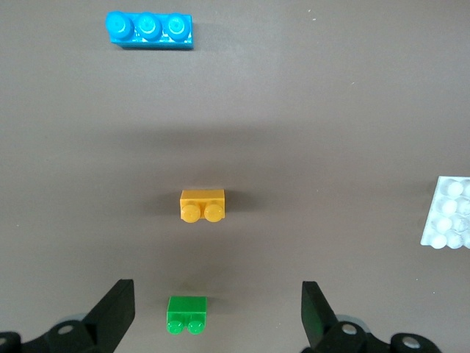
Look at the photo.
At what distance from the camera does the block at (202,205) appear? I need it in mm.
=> 401 millimeters.
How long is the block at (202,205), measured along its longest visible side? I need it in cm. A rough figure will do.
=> 6 centimeters.
